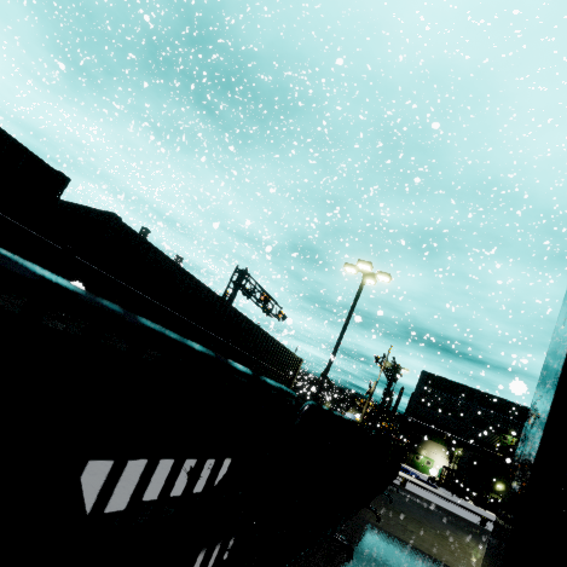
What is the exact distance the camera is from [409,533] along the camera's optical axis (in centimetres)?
474

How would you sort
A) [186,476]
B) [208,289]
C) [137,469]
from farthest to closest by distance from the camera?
1. [208,289]
2. [186,476]
3. [137,469]

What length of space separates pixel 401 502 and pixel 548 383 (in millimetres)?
4479

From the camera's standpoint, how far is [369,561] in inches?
120

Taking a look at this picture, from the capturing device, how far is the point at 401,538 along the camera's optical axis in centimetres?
432

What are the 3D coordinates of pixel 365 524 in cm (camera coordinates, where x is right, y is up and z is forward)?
(91, -272, 423)

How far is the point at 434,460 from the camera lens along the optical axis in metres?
58.6

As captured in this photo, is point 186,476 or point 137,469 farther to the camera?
point 186,476

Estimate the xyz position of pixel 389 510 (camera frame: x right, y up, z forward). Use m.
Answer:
(1.58, -3.45, 5.70)

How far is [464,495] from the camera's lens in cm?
4019

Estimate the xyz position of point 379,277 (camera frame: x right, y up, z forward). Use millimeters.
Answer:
(4796, 208, 20235)

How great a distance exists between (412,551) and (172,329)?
23.1 feet

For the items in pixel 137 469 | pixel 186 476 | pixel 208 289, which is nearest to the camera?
pixel 137 469

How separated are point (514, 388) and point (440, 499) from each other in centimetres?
3394

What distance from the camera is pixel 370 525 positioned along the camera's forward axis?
4.27 meters

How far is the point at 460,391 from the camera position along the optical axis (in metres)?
61.5

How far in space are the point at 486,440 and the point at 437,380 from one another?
35.4ft

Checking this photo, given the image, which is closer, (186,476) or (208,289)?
(186,476)

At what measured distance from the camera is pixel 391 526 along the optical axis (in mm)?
4685

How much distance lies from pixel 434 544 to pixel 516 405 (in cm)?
6447

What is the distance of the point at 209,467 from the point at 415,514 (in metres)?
5.38

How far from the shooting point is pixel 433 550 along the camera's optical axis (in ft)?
14.5
